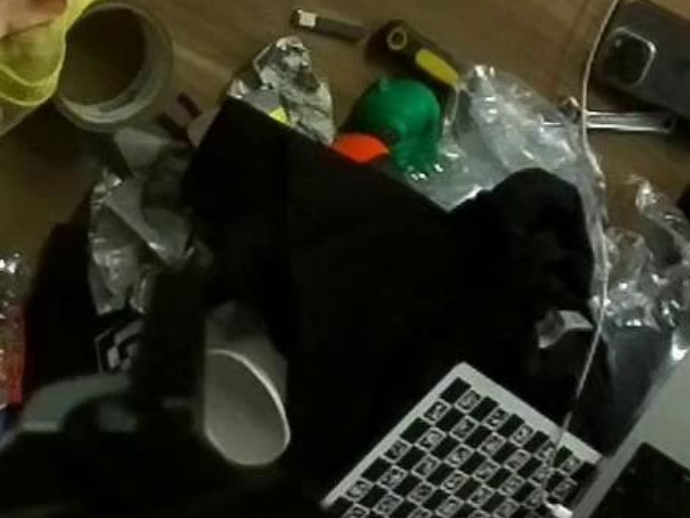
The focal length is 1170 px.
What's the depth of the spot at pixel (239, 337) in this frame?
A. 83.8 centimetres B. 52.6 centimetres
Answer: A
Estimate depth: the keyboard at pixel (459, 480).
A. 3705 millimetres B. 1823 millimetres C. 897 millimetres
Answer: C
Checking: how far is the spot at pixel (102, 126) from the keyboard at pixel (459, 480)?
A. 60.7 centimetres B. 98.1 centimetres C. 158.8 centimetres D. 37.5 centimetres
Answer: D
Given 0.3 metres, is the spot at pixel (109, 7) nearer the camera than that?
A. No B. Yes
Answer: A
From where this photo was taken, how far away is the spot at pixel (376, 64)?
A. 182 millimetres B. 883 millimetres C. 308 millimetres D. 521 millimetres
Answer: B
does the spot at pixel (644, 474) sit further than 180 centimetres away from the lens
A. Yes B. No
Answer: B
